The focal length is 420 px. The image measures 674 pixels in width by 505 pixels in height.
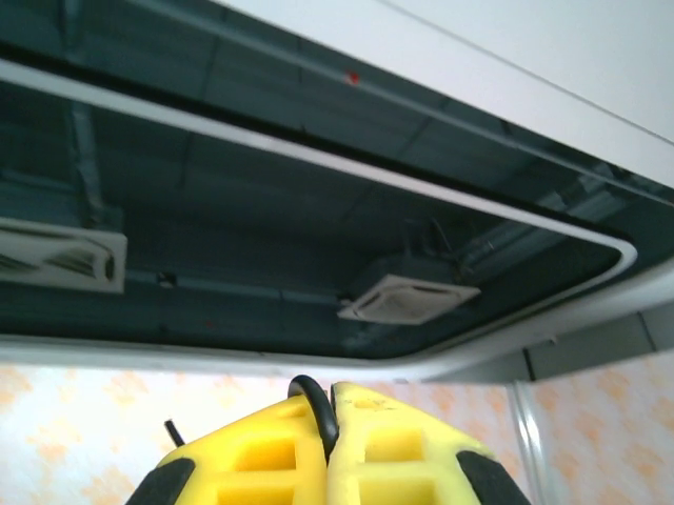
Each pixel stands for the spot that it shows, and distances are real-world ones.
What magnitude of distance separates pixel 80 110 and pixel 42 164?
0.773 meters

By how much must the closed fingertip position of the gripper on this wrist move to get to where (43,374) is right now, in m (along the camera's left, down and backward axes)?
(0.382, 0.125, -0.449)

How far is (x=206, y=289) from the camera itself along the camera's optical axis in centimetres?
359.2

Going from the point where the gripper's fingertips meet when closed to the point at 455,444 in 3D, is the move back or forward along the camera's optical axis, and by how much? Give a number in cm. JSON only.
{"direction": "back", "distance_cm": 2.8}

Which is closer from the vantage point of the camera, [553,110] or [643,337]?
[553,110]

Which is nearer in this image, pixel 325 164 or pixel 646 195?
pixel 325 164

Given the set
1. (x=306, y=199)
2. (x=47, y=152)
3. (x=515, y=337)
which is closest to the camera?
(x=47, y=152)

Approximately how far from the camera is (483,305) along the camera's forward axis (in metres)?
3.863

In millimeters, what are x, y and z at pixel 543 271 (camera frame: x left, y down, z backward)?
(-1738, 152, -3376)

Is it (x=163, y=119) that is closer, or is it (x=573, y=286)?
(x=163, y=119)

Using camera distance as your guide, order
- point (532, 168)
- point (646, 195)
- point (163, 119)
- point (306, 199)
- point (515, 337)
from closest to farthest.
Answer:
point (163, 119)
point (646, 195)
point (532, 168)
point (306, 199)
point (515, 337)

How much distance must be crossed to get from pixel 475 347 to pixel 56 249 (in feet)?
12.064

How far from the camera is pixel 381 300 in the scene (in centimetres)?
350.4

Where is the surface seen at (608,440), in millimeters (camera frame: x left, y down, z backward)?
(-492, 333, -730)

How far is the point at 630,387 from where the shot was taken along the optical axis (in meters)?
0.710

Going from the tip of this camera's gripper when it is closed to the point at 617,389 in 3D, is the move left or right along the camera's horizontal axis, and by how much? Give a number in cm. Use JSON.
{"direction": "right", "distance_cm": 50.6}

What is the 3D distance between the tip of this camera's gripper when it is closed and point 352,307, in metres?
3.506

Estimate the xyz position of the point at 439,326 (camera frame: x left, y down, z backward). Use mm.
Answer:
(-1140, 775, -4380)

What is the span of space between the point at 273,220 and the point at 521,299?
7.238 ft

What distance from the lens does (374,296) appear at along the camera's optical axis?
3.427 metres

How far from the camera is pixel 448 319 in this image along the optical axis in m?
4.285

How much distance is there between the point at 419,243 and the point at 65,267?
257.3 centimetres

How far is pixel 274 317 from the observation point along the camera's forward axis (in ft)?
12.538

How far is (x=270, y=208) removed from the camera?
10.488ft

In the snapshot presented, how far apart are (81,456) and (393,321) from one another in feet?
11.373

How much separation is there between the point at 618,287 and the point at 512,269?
79.4 centimetres

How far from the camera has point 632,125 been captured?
1.714 m
